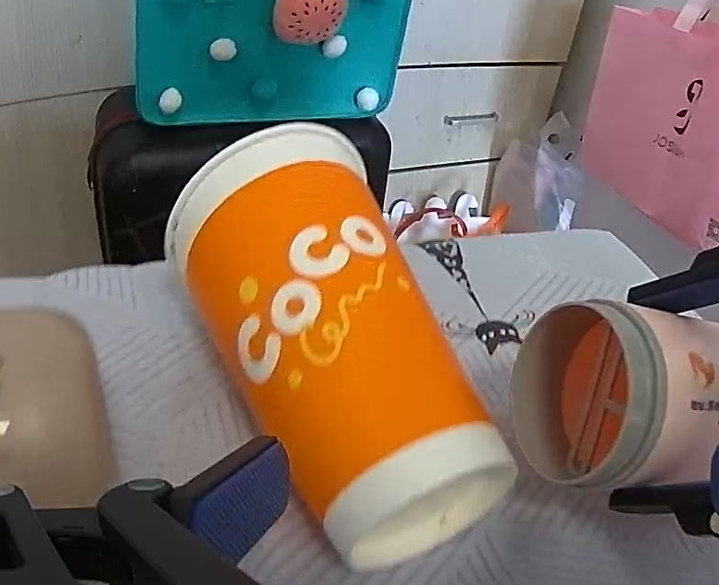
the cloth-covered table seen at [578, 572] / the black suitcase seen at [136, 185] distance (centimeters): 64
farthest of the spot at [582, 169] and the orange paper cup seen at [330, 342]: spot at [582, 169]
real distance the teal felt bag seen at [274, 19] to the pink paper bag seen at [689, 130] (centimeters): 53
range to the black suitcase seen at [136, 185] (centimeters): 72
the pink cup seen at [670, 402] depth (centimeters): 18
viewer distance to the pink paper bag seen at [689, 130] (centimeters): 78
